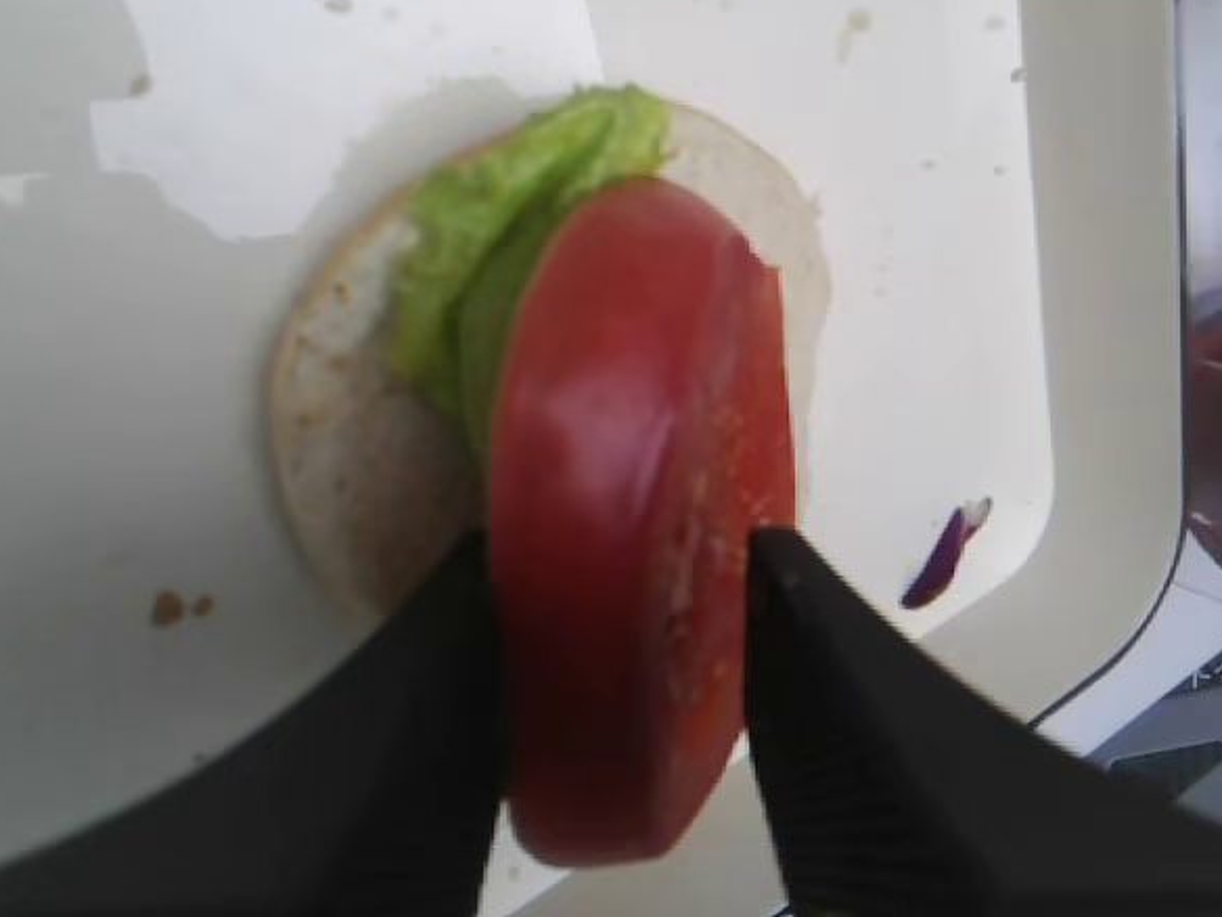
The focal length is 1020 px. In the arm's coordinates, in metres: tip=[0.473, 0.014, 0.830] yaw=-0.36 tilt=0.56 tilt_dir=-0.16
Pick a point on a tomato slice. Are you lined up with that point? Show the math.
Tomato slice: at (641, 444)
Spot straight below the gripper: (490, 488)
Offset right in the picture ~ -0.012 m, ignoring height (the point only appears right of the landing spot because of the viewpoint)
Offset up in the picture ~ 0.028 m
Picture right, in the arm's axes = (cos(yaw), sin(yaw)) = (cos(-0.36), sin(-0.36)) = (0.936, -0.352)
Picture up, in the arm's axes = (-sin(yaw), cos(yaw)) = (0.352, 0.936)
Move = offset right * picture right + offset up * picture up = -0.012 * (0.936, -0.352) + 0.028 * (0.352, 0.936) = (-0.001, 0.030) m
Target = tip + move = (0.473, 0.014) + (-0.001, 0.030) = (0.472, 0.044) m
Length of the move = sqrt((-0.001)**2 + 0.030**2) = 0.030 m
Lined up (within 0.02 m)? 0.030 >= 0.02, so no
